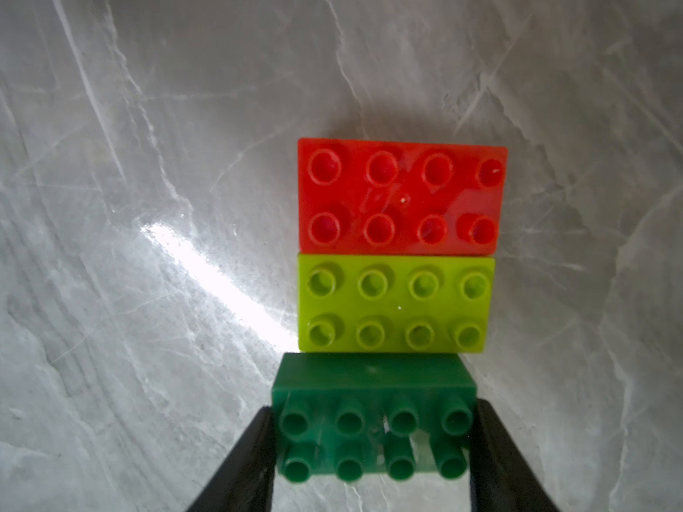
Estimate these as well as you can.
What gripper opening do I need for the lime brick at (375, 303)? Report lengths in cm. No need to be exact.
3
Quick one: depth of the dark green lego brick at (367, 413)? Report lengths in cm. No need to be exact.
9
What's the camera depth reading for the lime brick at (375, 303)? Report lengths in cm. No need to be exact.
9
